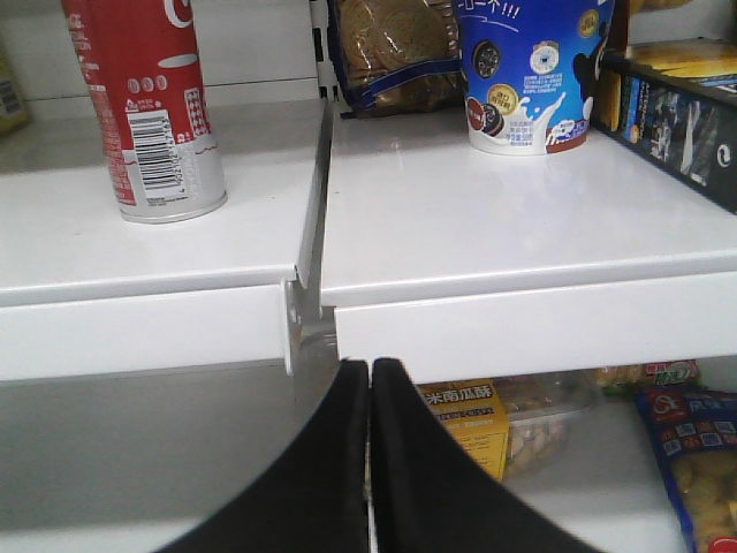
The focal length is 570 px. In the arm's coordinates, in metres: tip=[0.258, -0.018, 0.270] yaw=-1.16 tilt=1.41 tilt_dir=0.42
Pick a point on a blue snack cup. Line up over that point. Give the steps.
Blue snack cup: at (536, 74)
Spot straight below the gripper: (371, 453)
Error right in the picture ≈ 0.090 m
Error up in the picture ≈ 0.211 m
Picture right, in the arm's axes = (cos(yaw), sin(yaw)) = (cos(-1.16), sin(-1.16)) = (0.399, -0.917)
Picture up, in the arm's axes = (-sin(yaw), cos(yaw)) = (0.917, 0.399)
Move = error right · picture right + error up · picture up = 0.090 · (0.399, -0.917) + 0.211 · (0.917, 0.399) = (0.229, 0.002) m
New position = tip + move = (0.258, -0.018) + (0.229, 0.002) = (0.487, -0.016) m
Distance to move = √(0.229² + 0.002²) = 0.229 m
Lined up before moving (within 0.02 m)? 0.229 ≥ 0.02, so no
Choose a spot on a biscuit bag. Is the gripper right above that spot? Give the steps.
Biscuit bag: at (392, 46)
Spot straight below the gripper: (371, 453)
Error right in the picture ≈ 0.023 m
Error up in the picture ≈ 0.342 m
Picture right, in the arm's axes = (cos(yaw), sin(yaw)) = (cos(-1.16), sin(-1.16)) = (0.399, -0.917)
Picture up, in the arm's axes = (-sin(yaw), cos(yaw)) = (0.917, 0.399)
Move = error right · picture right + error up · picture up = 0.023 · (0.399, -0.917) + 0.342 · (0.917, 0.399) = (0.323, 0.115) m
New position = tip + move = (0.258, -0.018) + (0.323, 0.115) = (0.581, 0.097) m
Distance to move = √(0.323² + 0.115²) = 0.343 m
Lined up (within 0.02 m)? 0.343 ≥ 0.02, so no
